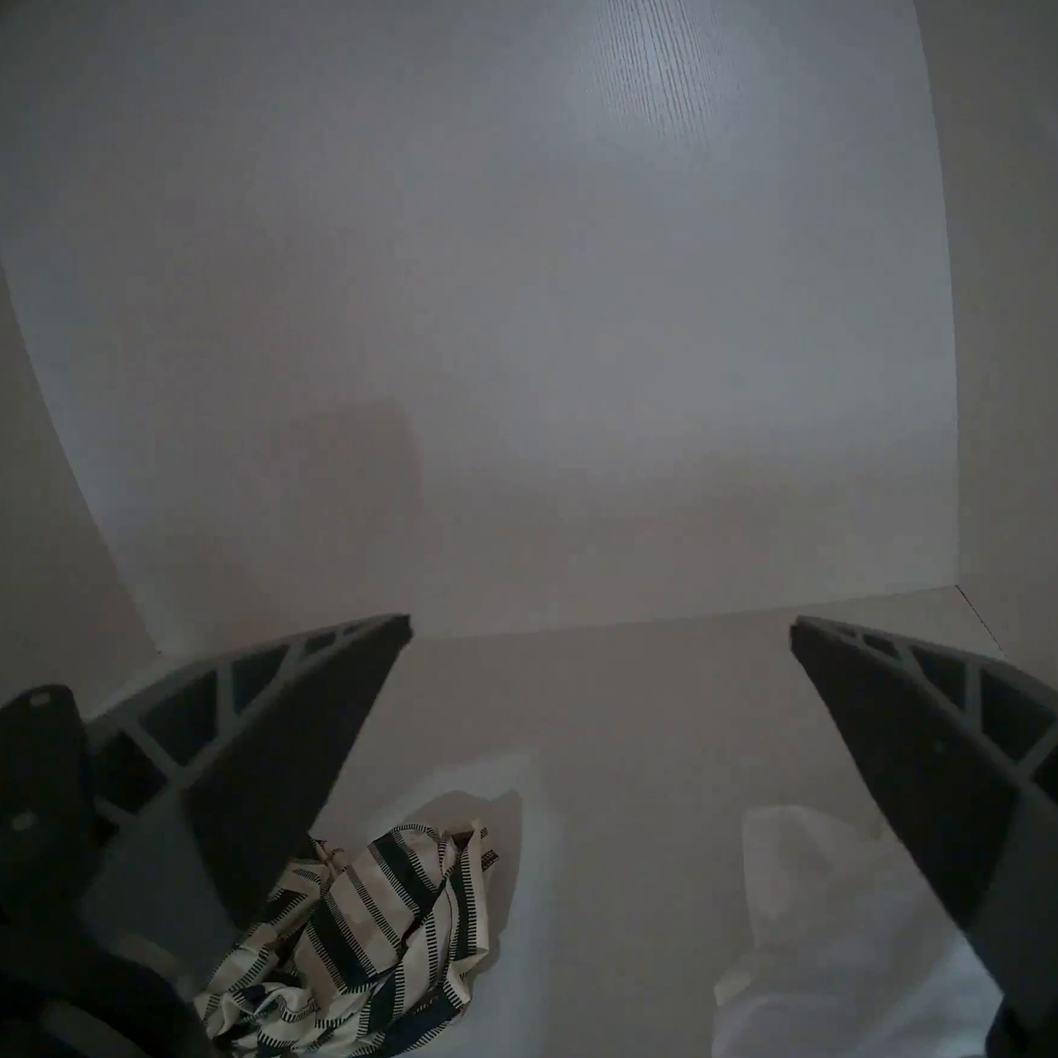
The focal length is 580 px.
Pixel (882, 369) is 20.6 cm above the shelf.
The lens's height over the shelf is 33.0 cm.
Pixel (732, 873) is 0.0 cm above the shelf.
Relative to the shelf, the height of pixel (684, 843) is 0.0 cm.
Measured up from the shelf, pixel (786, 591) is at 1.5 cm.
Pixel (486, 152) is 43.0 cm above the shelf.
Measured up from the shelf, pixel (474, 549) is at 10.0 cm.
